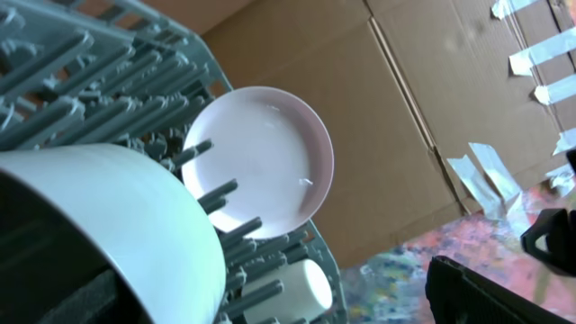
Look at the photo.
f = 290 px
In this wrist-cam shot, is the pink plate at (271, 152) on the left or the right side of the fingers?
left
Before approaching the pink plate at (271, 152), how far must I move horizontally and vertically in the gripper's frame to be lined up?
2.2 centimeters left and 8.2 centimeters down
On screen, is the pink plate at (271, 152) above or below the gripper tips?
above
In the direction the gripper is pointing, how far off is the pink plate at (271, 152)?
27.3 centimeters
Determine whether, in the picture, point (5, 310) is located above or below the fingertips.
below
